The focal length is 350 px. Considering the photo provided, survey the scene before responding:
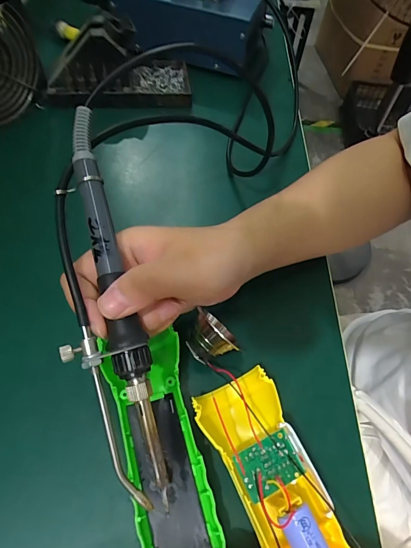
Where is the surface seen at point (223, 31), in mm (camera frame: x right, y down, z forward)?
(22, -290, 416)

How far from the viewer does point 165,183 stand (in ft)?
1.20

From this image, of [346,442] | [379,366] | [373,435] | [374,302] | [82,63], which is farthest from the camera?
[374,302]

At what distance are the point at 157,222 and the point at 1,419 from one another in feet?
0.72

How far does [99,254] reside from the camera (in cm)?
18.0

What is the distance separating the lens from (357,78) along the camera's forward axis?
164.1cm

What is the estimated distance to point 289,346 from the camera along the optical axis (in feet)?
0.85

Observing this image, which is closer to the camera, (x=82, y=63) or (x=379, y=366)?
(x=379, y=366)

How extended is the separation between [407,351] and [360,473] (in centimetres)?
13.9

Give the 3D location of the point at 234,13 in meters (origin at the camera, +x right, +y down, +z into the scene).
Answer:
(0.033, -0.299, 0.397)

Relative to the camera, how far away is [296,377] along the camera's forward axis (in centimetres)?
24.7

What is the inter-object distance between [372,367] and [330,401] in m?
0.12

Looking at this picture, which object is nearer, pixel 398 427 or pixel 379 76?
pixel 398 427

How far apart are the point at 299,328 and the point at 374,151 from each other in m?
0.17

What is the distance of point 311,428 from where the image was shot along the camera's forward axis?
0.23 metres

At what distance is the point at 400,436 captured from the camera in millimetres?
238

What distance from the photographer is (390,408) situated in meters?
0.29

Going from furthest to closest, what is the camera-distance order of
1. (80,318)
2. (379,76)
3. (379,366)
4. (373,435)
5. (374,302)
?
1. (379,76)
2. (374,302)
3. (379,366)
4. (373,435)
5. (80,318)

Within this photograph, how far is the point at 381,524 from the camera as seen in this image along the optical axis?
22.2cm

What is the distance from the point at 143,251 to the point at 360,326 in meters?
0.28

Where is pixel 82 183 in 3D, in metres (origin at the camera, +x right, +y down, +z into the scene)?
(-0.066, -0.049, 0.185)

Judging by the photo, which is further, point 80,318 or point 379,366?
point 379,366

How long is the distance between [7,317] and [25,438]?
0.08 meters
